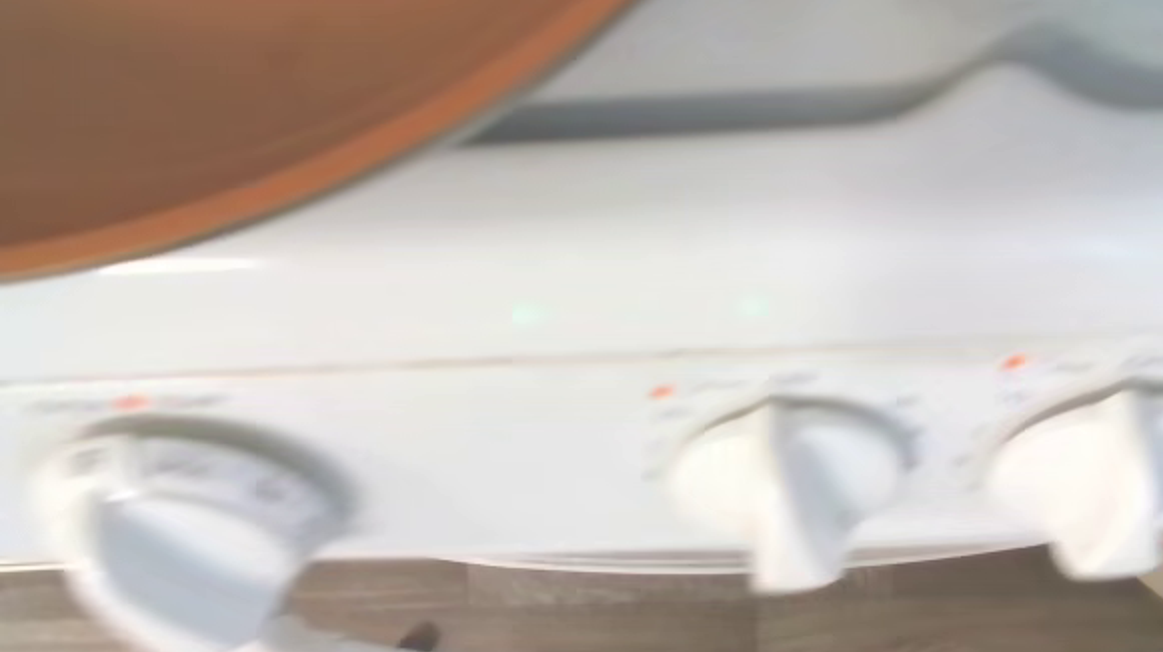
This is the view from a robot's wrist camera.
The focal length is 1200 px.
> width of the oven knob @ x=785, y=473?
4.0 centimetres
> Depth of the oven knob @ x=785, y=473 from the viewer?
23.9 centimetres
